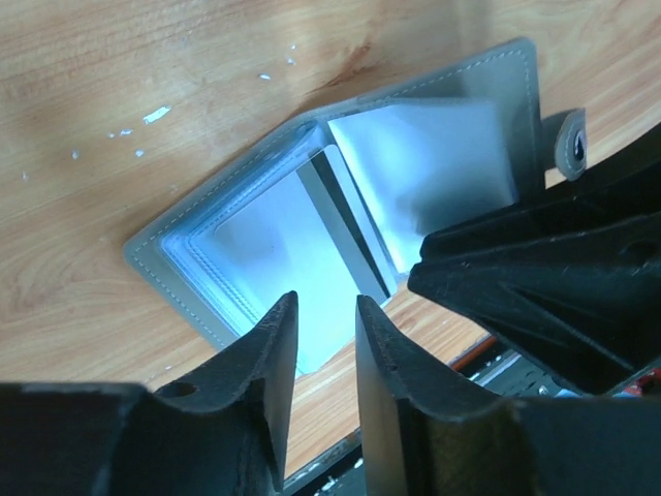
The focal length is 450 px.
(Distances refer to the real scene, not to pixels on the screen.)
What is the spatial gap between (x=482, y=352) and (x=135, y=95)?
11.05 inches

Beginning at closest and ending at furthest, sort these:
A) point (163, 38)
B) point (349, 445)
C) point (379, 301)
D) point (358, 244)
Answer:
point (163, 38) → point (358, 244) → point (379, 301) → point (349, 445)

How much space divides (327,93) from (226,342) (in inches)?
4.17

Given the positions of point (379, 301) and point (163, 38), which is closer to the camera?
point (163, 38)

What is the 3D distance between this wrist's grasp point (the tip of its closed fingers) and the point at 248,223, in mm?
41

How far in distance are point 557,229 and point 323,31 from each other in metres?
0.109

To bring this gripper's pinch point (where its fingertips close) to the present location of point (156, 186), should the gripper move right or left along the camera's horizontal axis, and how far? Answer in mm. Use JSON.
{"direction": "left", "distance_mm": 56}

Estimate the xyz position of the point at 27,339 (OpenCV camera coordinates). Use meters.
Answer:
(-0.100, 0.030, 0.146)

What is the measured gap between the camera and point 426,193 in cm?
17.0

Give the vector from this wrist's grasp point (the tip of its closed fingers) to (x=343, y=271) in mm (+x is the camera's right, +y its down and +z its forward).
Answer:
(7, -9, 43)

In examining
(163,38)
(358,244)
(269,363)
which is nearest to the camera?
(269,363)

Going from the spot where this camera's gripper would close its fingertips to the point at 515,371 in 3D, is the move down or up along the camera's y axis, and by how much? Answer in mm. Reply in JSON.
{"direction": "down", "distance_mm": 80}

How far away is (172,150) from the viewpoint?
14.6 centimetres

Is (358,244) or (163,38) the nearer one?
(163,38)

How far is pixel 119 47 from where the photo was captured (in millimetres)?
126

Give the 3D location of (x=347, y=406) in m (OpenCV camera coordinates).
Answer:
(0.010, 0.091, 0.256)

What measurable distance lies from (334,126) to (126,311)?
100 mm

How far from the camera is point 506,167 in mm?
159

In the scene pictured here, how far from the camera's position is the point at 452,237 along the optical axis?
6.99 inches

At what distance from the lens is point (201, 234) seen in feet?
0.507

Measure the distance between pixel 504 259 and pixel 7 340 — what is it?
0.547 feet

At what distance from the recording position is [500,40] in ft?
0.660

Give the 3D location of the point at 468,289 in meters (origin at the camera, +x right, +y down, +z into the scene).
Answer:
(0.051, 0.015, 0.164)

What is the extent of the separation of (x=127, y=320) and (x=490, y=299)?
133 millimetres

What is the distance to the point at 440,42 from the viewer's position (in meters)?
0.184

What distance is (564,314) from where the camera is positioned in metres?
0.153
